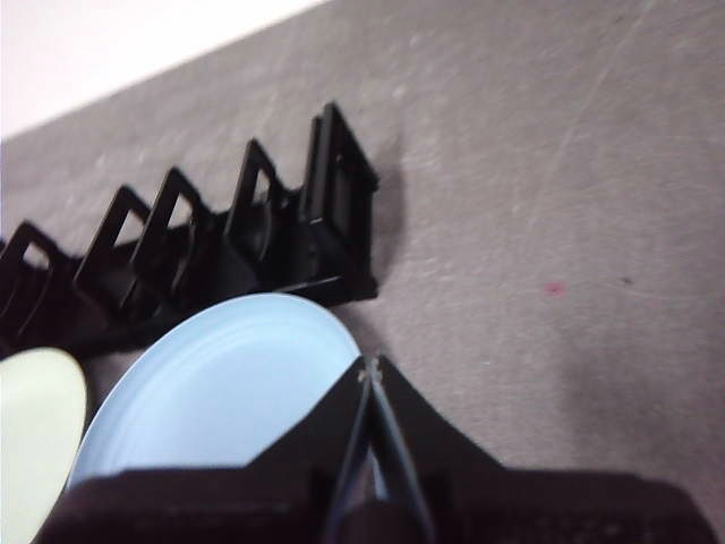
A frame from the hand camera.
side shift to align with the blue plate at (x=221, y=391) (mm; positive means right): -100
forward distance from the jaw tips along the tool axis to the blue plate at (x=221, y=391) (mm): 183
